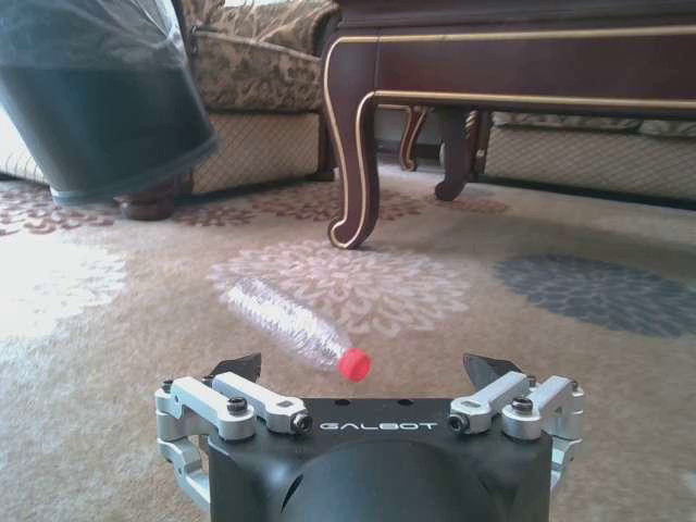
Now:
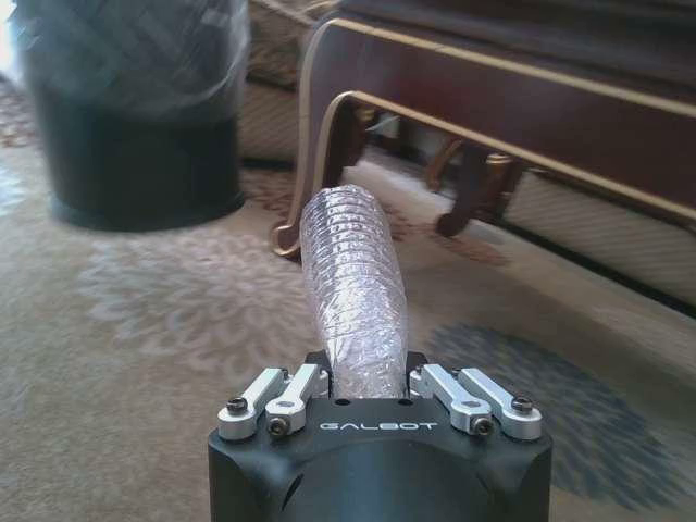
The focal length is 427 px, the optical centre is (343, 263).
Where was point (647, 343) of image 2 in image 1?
[648, 234]
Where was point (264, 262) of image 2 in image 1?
[336, 256]
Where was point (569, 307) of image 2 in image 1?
[576, 225]
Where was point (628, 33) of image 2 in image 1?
out of view
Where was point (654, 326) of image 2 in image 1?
[645, 221]
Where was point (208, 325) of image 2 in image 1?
[340, 306]
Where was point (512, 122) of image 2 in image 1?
[523, 77]
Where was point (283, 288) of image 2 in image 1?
[366, 269]
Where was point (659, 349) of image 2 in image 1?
[660, 235]
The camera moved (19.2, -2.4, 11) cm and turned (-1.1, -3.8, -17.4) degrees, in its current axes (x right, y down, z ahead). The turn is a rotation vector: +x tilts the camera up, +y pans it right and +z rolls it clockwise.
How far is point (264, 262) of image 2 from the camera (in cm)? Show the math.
Match in image 1: (336, 256)
Lens distortion: small
Corrected for the turn = (336, 256) rotated by (1.1, 3.8, 17.4) degrees = (368, 250)
Parallax in x = 368 - 264 = 104 px
Pixels from centre = 368 - 343 = 25 px
Depth = (focal length * move right - pixels from centre * move ahead) / parallax = (427 * 19.2 - 25 * 11) / 104 = (8198.4 - 275) / 104 = 7923.4 / 104 = 76.2 cm
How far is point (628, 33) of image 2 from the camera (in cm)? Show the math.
Match in image 1: out of view, so can't triangulate
Depth: about 43.9 cm
